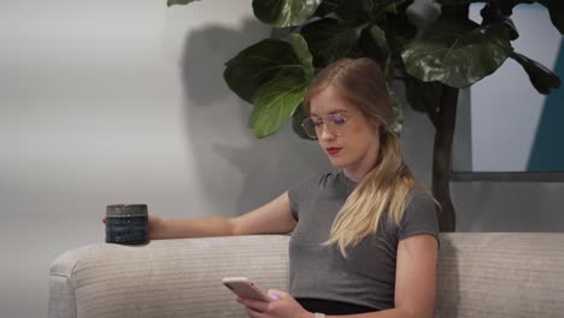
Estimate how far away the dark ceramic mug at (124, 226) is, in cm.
202.9
